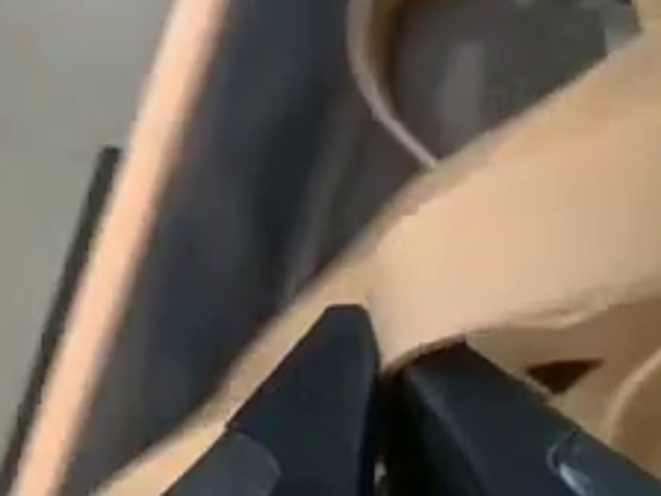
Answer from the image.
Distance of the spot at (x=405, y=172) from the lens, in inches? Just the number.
7.3
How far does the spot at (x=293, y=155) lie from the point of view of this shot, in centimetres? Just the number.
19.2
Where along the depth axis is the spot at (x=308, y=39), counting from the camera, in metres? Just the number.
0.193
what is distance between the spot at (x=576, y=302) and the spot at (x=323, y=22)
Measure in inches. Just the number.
4.0
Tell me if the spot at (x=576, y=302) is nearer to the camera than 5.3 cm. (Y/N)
N
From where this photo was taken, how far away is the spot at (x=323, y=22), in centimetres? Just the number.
19.6
